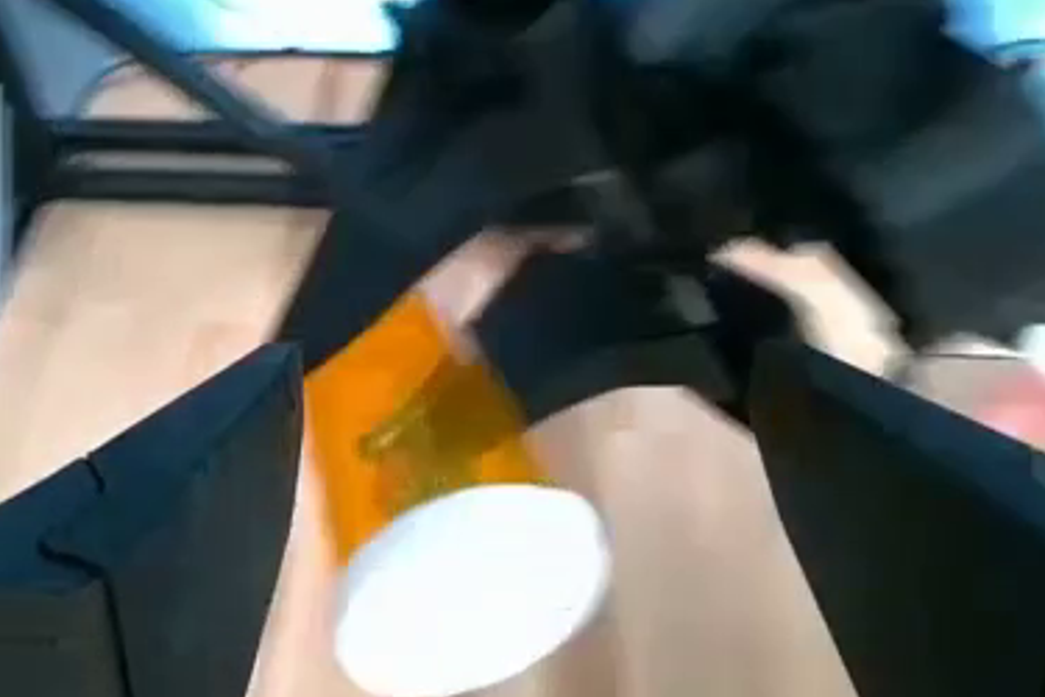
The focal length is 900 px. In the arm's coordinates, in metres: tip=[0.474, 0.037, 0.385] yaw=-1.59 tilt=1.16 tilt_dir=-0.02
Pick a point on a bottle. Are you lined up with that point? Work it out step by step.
Bottle: pixel (433, 478)
Going straight down, the gripper lands at: (520, 584)
Offset right in the image ≈ -0.015 m
Offset up in the image ≈ 0.014 m
Image right, in the arm's axes = (cos(yaw), sin(yaw)) = (cos(-1.59), sin(-1.59)) = (-0.019, -1.000)
Image up, in the arm's axes = (-sin(yaw), cos(yaw)) = (1.000, -0.019)
Move = offset right * image right + offset up * image up = -0.015 * (-0.019, -1.000) + 0.014 * (1.000, -0.019) = (0.014, 0.015) m
Target = tip + move = (0.474, 0.037) + (0.014, 0.015) = (0.488, 0.052) m
Distance to move = sqrt(0.014^2 + 0.015^2) = 0.021 m
Lined up (within 0.02 m)? 0.021 >= 0.02, so no
